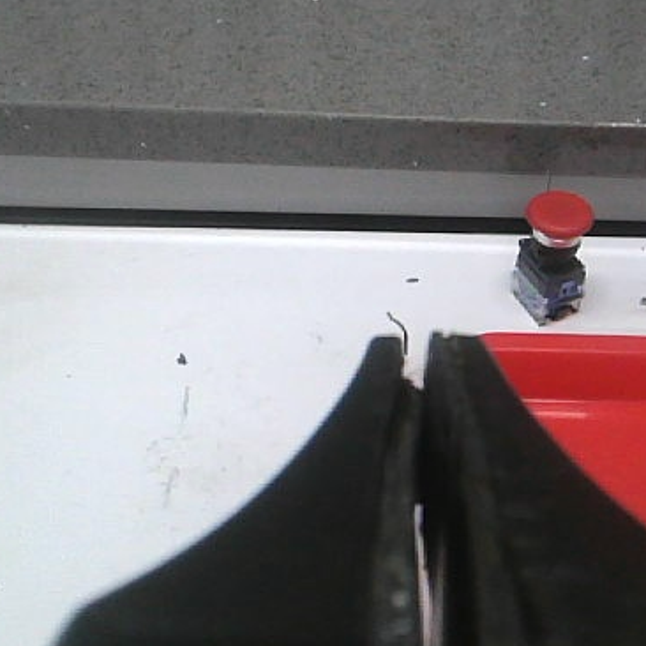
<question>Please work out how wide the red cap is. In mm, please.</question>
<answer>That'd be about 38 millimetres.</answer>
